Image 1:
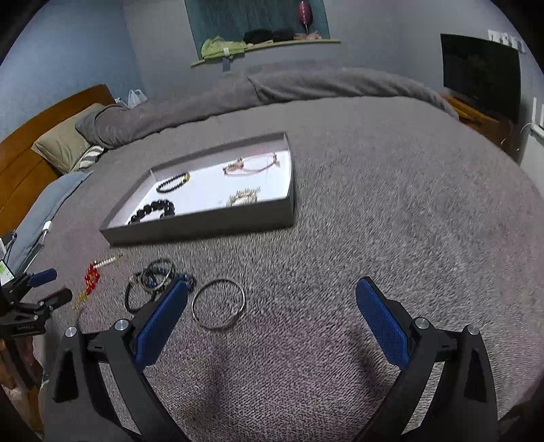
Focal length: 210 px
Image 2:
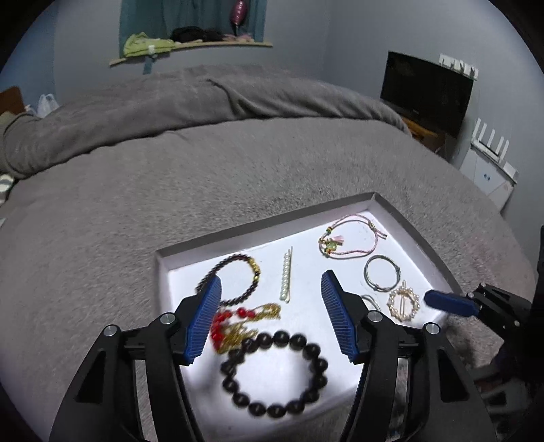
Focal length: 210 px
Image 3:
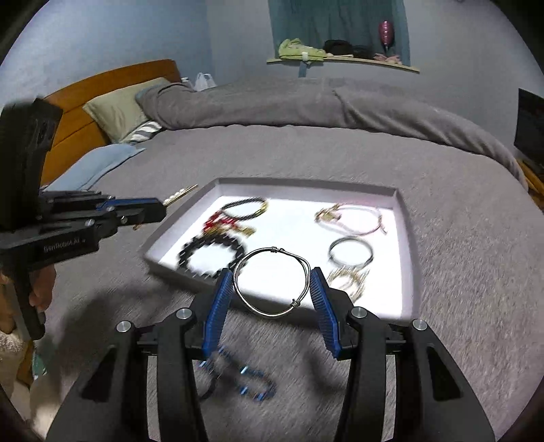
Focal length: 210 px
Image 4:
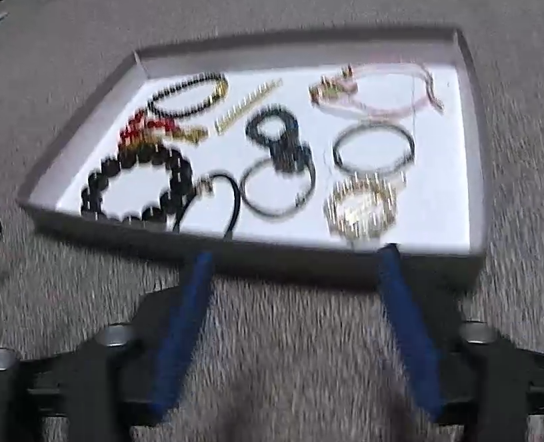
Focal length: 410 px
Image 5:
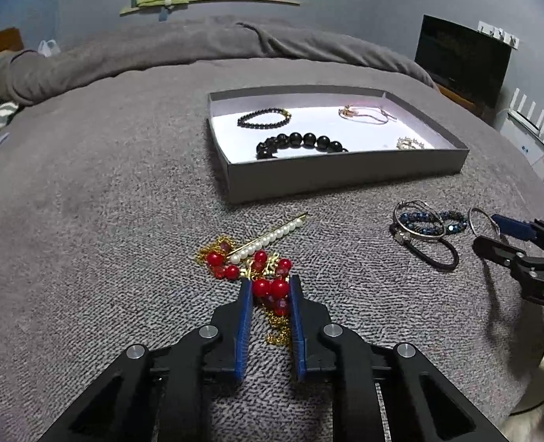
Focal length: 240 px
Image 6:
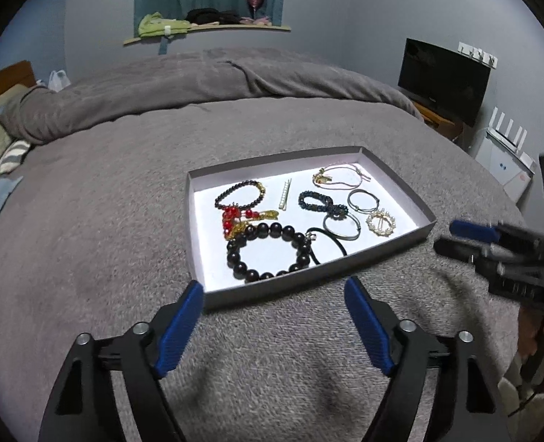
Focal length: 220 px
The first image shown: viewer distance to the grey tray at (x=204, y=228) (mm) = 219
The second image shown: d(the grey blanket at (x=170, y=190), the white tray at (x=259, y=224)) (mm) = 181
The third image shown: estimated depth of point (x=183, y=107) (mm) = 893
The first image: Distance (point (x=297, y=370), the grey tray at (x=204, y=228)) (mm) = 166
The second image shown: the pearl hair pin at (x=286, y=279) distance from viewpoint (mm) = 209
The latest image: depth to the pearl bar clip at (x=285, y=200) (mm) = 295
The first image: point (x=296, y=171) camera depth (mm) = 291
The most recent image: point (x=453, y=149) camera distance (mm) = 514
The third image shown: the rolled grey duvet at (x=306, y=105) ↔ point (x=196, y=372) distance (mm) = 761
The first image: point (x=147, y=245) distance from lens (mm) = 240
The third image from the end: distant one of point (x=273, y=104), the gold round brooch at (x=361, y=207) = point (x=273, y=104)
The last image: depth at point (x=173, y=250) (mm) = 236
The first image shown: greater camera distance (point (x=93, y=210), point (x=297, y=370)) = point (x=93, y=210)
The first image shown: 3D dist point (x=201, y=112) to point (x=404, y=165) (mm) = 748
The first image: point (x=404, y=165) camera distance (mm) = 250
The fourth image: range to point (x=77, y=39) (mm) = 484
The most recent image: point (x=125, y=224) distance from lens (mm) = 256
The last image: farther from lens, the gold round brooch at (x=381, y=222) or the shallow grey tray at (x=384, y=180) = shallow grey tray
